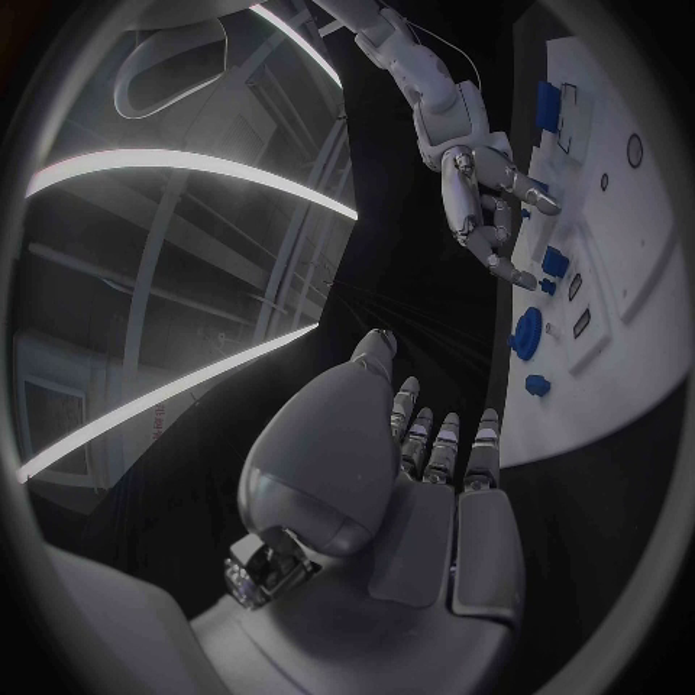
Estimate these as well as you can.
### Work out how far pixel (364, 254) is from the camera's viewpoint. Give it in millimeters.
1560 millimeters

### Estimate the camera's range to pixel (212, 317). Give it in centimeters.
198.1 centimeters

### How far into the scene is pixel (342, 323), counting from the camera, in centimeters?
141.2 centimeters

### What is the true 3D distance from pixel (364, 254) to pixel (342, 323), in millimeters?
538 millimeters

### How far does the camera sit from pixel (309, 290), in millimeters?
2951 millimeters

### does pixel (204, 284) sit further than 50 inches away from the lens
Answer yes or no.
yes

